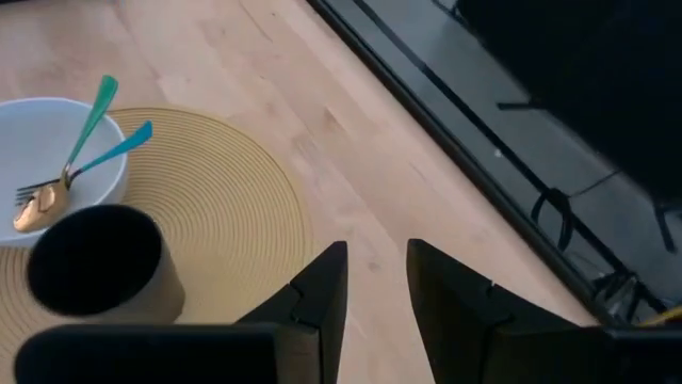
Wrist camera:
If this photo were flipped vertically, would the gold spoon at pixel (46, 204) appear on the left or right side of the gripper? left
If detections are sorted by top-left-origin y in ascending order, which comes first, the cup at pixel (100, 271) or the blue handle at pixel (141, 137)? the blue handle
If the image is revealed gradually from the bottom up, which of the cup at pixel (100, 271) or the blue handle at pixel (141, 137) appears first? the cup
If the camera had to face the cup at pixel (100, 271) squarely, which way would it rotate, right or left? left
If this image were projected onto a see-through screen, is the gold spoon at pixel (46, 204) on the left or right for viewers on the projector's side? left
